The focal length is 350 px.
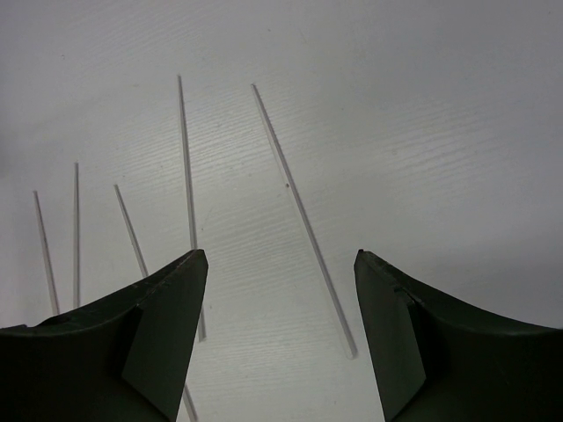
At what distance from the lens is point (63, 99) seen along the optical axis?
0.32m

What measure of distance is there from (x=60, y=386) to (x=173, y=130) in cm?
26.5

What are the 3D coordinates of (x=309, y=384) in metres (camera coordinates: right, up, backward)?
(0.025, -0.144, -0.284)

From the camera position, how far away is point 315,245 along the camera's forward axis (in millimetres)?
274

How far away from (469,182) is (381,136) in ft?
0.23

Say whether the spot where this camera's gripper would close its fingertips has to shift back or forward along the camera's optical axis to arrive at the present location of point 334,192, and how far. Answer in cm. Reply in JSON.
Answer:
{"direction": "forward", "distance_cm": 11.8}

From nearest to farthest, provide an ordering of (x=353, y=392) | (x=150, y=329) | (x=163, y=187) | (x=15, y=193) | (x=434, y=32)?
(x=150, y=329) < (x=434, y=32) < (x=353, y=392) < (x=163, y=187) < (x=15, y=193)

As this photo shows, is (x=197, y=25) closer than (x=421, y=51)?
No

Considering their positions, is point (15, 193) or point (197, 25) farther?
point (15, 193)

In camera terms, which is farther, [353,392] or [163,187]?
[163,187]

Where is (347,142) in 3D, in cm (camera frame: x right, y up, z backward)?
(5.2, 5.0, -26.1)

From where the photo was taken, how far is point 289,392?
0.947 ft

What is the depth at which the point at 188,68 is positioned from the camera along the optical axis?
28.9cm

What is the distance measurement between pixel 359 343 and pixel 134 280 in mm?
207

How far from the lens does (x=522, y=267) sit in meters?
0.24

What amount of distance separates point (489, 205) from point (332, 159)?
0.11 metres

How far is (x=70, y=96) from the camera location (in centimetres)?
32.2

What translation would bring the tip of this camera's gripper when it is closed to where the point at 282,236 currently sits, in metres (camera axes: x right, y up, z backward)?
(0.003, -0.001, -0.131)

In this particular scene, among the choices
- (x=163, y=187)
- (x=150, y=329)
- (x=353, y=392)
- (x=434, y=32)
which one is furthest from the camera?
(x=163, y=187)

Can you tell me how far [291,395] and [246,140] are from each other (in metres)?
0.21

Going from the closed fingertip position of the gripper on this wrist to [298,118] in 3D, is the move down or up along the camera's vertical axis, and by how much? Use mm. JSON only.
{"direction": "up", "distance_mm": 92}

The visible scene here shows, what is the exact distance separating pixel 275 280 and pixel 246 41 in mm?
193

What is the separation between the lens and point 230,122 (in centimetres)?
28.4

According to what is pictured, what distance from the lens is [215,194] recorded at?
0.958 ft

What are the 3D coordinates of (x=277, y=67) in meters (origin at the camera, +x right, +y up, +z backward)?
(-0.001, 0.111, -0.270)

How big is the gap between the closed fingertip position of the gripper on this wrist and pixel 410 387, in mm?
76

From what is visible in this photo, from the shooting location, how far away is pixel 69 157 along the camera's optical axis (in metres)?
0.33
